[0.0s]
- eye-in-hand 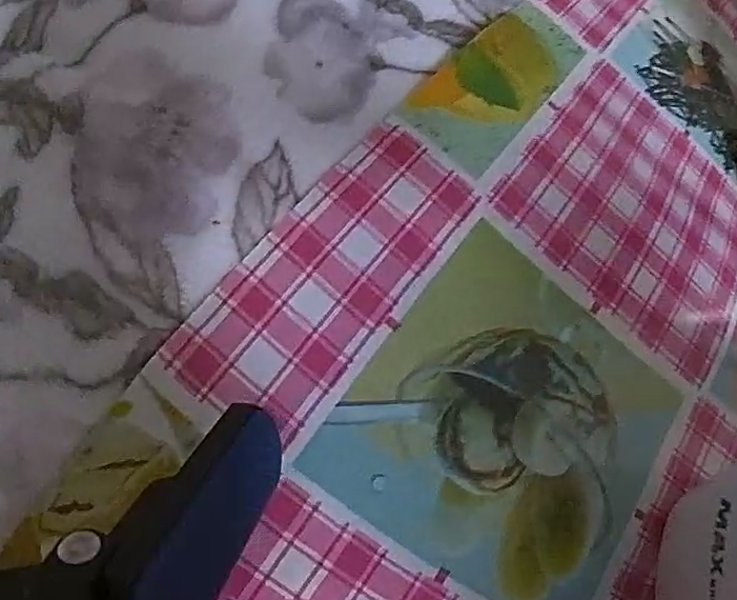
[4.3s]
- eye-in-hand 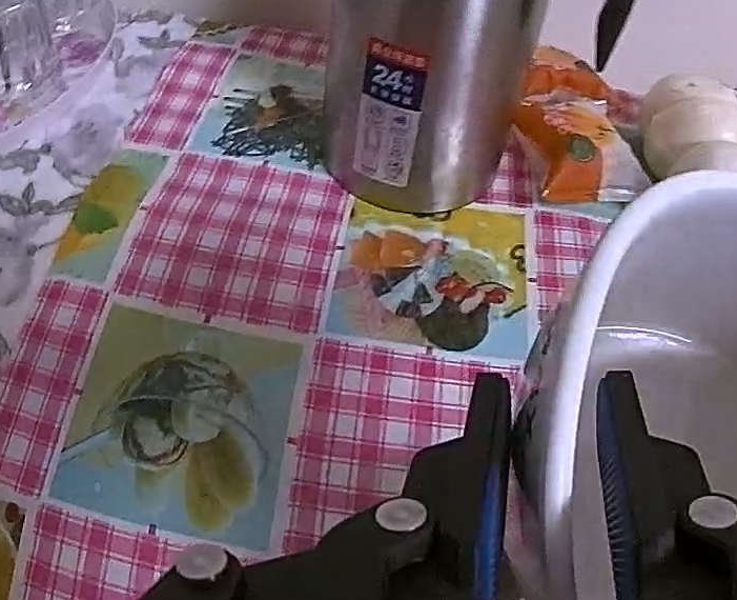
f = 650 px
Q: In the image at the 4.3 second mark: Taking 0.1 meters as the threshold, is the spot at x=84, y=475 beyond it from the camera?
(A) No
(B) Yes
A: B
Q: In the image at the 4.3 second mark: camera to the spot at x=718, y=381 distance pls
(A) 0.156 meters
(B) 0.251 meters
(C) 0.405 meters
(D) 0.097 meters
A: A
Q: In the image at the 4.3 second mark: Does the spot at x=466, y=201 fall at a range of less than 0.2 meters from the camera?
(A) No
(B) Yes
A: A
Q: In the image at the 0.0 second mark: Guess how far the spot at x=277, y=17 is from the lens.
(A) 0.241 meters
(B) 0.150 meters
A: A
